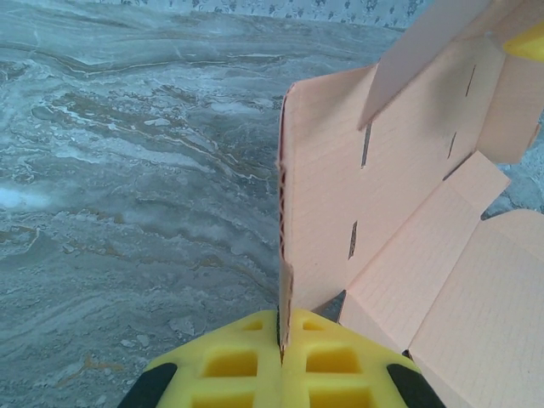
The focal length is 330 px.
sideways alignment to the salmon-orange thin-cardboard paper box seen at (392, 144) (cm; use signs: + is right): 4.5
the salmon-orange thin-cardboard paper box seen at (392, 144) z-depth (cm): 13.3
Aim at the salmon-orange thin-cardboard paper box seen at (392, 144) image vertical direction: up
